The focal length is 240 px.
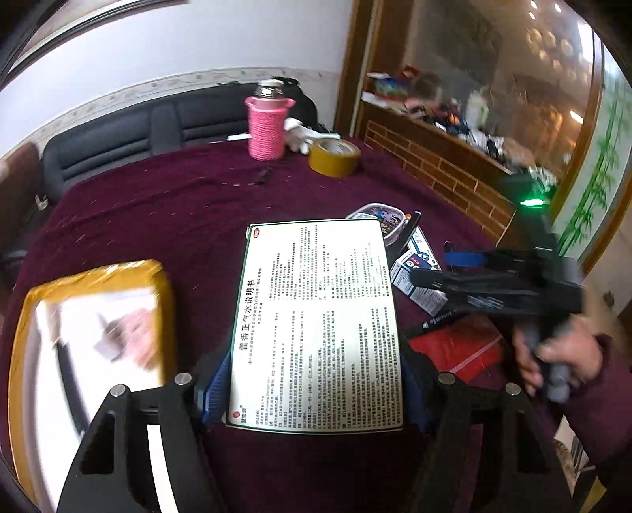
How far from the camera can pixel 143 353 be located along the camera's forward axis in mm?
162

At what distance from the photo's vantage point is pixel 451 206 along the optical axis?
458mm

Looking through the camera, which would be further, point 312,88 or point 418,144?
point 312,88

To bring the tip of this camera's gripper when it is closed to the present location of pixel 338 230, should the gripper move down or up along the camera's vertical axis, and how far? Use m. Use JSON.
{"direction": "up", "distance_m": 0.052}

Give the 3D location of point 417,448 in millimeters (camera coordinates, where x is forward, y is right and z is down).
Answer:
(154, 90, 160)

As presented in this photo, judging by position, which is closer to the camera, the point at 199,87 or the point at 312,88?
the point at 199,87

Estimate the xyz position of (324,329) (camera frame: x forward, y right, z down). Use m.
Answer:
(0.092, 0.004, 0.025)

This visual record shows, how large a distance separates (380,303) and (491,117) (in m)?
1.245

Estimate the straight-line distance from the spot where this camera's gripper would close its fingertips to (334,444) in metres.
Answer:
0.114

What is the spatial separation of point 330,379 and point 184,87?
1741mm

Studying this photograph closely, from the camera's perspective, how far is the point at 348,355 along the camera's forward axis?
86 millimetres

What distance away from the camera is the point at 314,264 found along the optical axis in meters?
0.109

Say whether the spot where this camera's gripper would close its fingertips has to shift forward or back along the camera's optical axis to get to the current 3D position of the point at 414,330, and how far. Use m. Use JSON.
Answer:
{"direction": "forward", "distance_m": 0.100}

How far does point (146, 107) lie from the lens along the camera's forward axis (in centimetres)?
90.2

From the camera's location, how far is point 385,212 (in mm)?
349

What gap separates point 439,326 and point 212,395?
23.8cm

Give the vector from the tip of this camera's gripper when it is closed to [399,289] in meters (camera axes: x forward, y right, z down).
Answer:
(0.155, 0.104, -0.005)

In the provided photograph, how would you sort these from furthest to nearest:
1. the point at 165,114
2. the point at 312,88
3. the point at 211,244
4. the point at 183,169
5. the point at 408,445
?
the point at 312,88 > the point at 165,114 > the point at 183,169 > the point at 211,244 > the point at 408,445

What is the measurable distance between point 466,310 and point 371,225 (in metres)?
0.107

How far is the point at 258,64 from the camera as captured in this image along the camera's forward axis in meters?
1.193

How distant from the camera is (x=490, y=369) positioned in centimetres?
21.2

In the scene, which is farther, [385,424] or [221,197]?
[221,197]

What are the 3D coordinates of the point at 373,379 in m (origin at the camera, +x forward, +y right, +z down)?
(0.081, 0.021, 0.042)

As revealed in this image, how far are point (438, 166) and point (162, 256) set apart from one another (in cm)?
109.5

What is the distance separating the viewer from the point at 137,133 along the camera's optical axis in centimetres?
92.4

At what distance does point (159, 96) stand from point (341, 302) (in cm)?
172.1

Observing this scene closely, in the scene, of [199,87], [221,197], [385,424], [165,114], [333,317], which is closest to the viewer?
[385,424]
